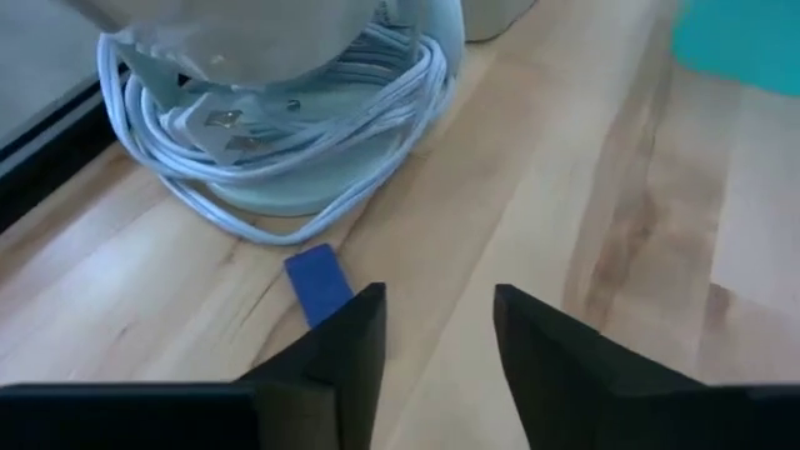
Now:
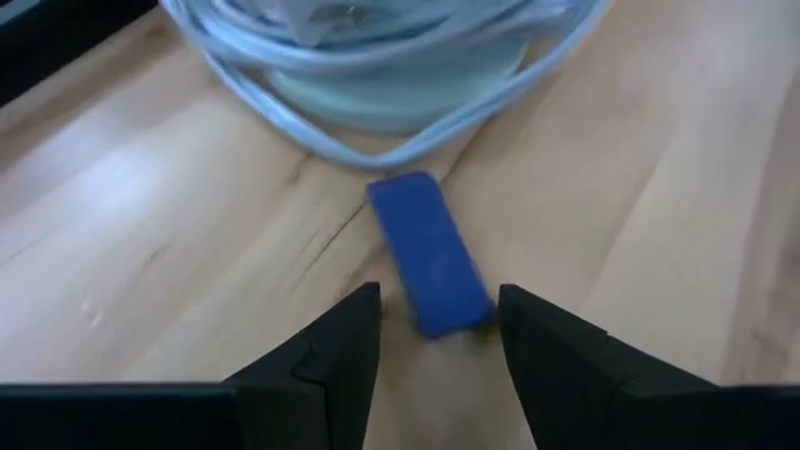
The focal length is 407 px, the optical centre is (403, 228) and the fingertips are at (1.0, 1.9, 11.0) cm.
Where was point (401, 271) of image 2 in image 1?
[308, 322]
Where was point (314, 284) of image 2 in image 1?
[244, 337]
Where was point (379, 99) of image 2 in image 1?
[286, 193]
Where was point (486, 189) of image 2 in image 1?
[374, 247]
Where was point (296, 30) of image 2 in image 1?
[216, 158]
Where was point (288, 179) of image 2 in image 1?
[223, 259]
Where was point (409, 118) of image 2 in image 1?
[311, 203]
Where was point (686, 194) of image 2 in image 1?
[523, 234]
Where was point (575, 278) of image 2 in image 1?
[440, 308]
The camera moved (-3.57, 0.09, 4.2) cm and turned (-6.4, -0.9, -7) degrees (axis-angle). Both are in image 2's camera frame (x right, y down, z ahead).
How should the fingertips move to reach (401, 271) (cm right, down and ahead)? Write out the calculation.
Same point in image 1: (308, 322)
Lens distortion: small
With the camera's turn undone = (308, 322) rotated by (6.4, 0.9, 7) degrees = (309, 263)
Parallax in x = 309 - 401 = -92 px
Pixels from centre = 309 - 403 = -94 px
Depth = (focal length * move right - pixels from centre * move ahead) / parallax = (407 * (-3.57) - (-94) * 4.2) / (-92) = (-1452.99 - (-394.8)) / (-92) = -1058.19 / (-92) = 11.5 cm
Right of the camera = (x - centre x) * depth / focal length = (401 - 403) * 11.5 / 407 = -0.1 cm
Down from the camera = (y - centre y) * depth / focal length = (271 - 228) * 11.5 / 407 = 1.2 cm
Offset = (right, down, depth) - fingertips = (-0.1, 1.2, 11.5) - (1.0, 1.9, 11.0) = (-1.1, -0.7, 0.5) cm
Between the fingers? maybe
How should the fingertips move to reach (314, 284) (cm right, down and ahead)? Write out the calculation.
Same point in image 1: (244, 337)
Lens distortion: small
With the camera's turn undone = (244, 337) rotated by (6.4, 0.9, 7) degrees = (245, 270)
Parallax in x = 245 - 314 = -69 px
Pixels from centre = 245 - 403 = -158 px
Depth = (focal length * move right - pixels from centre * move ahead) / parallax = (407 * (-3.57) - (-158) * 4.2) / (-69) = (-1452.99 - (-663.6)) / (-69) = -789.39 / (-69) = 11.4 cm
Right of the camera = (x - centre x) * depth / focal length = (314 - 403) * 11.4 / 407 = -2.5 cm
Down from the camera = (y - centre y) * depth / focal length = (284 - 228) * 11.4 / 407 = 1.6 cm
Offset = (right, down, depth) - fingertips = (-2.5, 1.6, 11.4) - (1.0, 1.9, 11.0) = (-3.5, -0.3, 0.4) cm
Between the fingers? maybe
